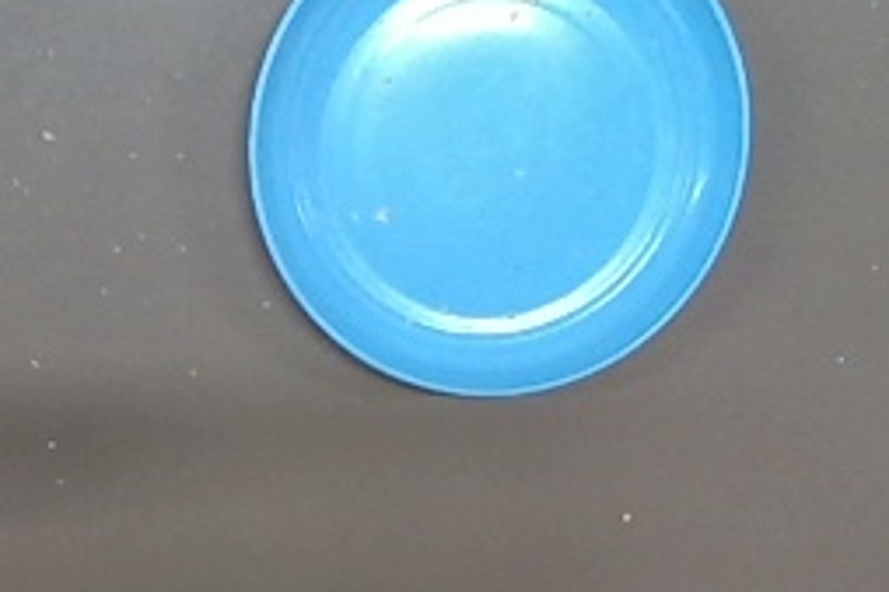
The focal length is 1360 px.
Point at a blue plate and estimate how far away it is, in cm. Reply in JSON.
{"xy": [505, 92], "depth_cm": 54.3}
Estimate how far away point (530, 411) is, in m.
0.590
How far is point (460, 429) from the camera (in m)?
0.590
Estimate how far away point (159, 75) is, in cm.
54.0
